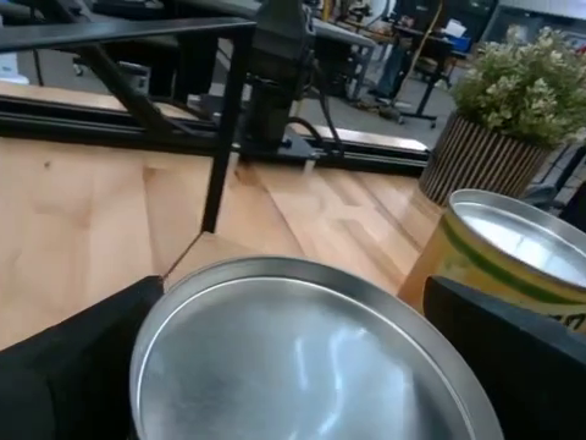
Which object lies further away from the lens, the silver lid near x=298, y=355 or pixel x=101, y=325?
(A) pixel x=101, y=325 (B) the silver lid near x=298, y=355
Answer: B
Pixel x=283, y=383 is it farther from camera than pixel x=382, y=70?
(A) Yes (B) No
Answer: B
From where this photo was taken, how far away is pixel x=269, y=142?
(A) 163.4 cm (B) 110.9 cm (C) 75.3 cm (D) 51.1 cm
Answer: D
